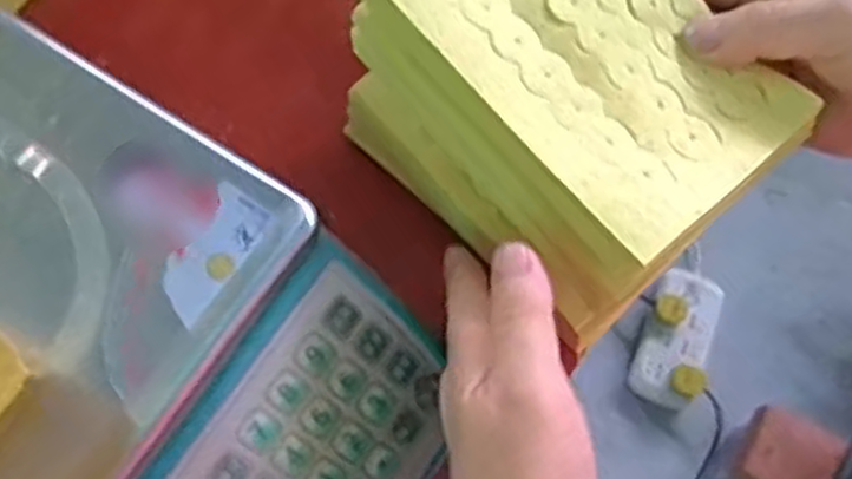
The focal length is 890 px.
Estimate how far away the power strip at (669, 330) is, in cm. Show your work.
Endpoints: (700, 274), (655, 406)
True span ≈ 21.3 cm
Apparent span = √((700 − 655)² + (406 − 274)²) = 139 px
Depth = focal length × true span ÷ apparent span = 890 × 21.3 ÷ 139 = 136.4 cm
